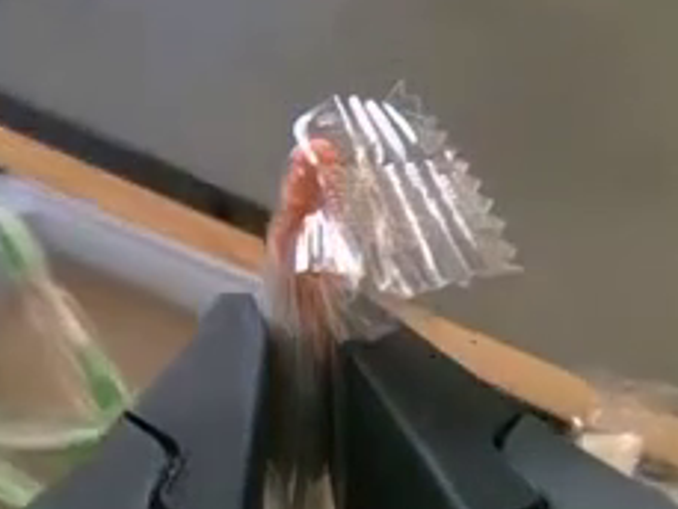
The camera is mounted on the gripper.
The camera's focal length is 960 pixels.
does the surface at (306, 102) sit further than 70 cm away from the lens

yes

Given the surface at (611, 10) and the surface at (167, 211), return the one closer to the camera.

It looks like the surface at (167, 211) is nearer.

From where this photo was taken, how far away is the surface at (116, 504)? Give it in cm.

I'd estimate 6.1 cm.

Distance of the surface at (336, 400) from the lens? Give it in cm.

I'd estimate 9.3 cm.

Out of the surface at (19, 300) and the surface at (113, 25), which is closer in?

The surface at (19, 300).

